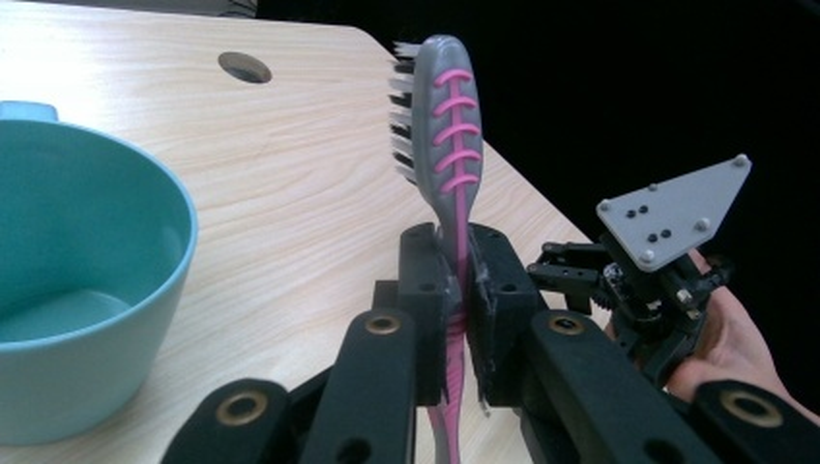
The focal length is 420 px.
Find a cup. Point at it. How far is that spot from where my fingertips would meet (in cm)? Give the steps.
Where the fingertips would meet: at (446, 260), depth ≈ 11.4 cm
Cup: at (97, 211), depth ≈ 17.3 cm
Ahead = object depth − fingertip depth = 17.3 − 11.4 = 5.9 cm
Right of the fingertips ≈ -14.0 cm
Down from the fingertips ≈ -1.6 cm
Straight-line distance = √(ahead² + right² + down²) = √(5.9² + (-14.0)² + (-1.6)²) = 15.3 cm
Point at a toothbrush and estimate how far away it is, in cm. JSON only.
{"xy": [436, 115], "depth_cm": 8.1}
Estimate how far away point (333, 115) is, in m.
0.42
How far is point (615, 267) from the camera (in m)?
0.27
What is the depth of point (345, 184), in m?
0.36
